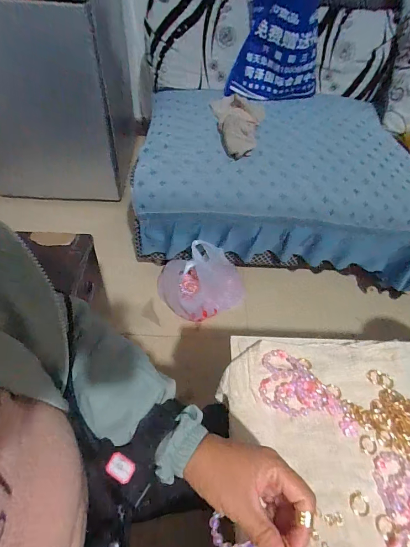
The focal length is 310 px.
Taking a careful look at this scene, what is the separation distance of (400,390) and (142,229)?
0.794 m

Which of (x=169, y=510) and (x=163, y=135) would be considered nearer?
(x=169, y=510)

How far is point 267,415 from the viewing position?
1.423ft

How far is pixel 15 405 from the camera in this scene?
22.5 cm

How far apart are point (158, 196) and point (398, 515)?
0.820 meters

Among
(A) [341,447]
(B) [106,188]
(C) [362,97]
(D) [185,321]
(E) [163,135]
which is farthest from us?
(B) [106,188]

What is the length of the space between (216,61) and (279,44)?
0.284 m

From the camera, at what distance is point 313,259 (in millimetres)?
1096

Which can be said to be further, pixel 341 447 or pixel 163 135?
pixel 163 135

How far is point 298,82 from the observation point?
104.8 centimetres

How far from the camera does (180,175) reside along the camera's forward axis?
2.894ft

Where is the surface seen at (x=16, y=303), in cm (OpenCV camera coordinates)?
(-14.0, 2.2, 23.3)

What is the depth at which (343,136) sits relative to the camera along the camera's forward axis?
0.989m

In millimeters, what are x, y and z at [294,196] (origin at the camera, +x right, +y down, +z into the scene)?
(255, -219, 890)

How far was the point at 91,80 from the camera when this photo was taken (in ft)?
4.188

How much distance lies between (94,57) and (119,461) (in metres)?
1.391

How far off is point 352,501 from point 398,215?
0.795 m

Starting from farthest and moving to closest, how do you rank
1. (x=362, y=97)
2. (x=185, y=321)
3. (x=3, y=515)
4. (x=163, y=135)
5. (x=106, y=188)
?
(x=106, y=188), (x=362, y=97), (x=185, y=321), (x=163, y=135), (x=3, y=515)

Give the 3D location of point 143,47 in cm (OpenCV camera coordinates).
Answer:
(-23.0, -85.3, 118.2)

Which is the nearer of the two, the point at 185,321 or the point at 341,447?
the point at 341,447

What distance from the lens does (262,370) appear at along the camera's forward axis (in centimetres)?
46.9

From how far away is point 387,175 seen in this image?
2.995ft

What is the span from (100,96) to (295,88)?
2.742 ft
